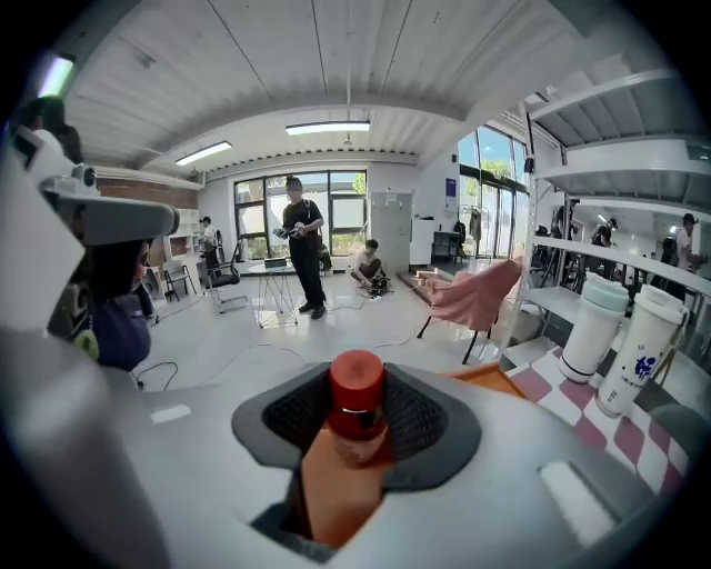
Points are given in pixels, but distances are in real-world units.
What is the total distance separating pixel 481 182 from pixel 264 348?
19.569 ft

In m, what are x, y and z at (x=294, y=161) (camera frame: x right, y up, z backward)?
(-1.443, 2.689, -3.166)

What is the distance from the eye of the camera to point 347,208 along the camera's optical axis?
154.88 inches

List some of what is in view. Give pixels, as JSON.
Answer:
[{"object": "small bottle", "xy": [358, 417]}]

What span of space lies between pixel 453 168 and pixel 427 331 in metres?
4.159

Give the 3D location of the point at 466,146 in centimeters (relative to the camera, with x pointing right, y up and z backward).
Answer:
(292.8, 369.8, -336.6)

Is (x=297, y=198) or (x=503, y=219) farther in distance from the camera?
(x=503, y=219)

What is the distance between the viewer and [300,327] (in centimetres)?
177.4

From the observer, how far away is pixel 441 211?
3739 mm

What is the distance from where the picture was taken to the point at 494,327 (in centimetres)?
162.7

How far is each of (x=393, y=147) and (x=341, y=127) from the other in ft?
5.707

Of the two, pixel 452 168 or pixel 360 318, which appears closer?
pixel 360 318

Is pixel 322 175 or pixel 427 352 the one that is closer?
pixel 427 352

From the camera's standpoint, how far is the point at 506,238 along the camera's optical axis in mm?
4191

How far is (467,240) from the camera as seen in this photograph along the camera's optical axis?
4.091 metres

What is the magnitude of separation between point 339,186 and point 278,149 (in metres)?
1.622

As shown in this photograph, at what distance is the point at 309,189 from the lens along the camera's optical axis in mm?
3690

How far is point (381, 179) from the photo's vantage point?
351.9cm
